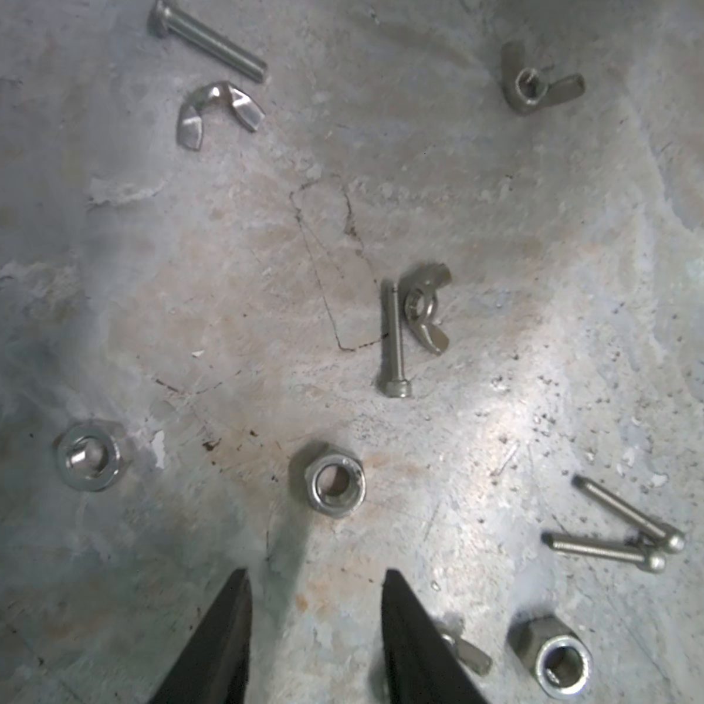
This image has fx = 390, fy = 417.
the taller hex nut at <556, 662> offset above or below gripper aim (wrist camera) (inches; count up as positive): -2
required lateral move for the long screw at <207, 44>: left
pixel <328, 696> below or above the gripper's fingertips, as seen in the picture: below
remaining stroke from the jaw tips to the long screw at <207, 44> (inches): 4
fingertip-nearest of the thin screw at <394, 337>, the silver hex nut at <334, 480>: silver hex nut
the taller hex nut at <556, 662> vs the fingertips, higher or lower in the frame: lower
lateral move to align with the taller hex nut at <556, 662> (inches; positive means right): 3
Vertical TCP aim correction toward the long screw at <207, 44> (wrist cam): up
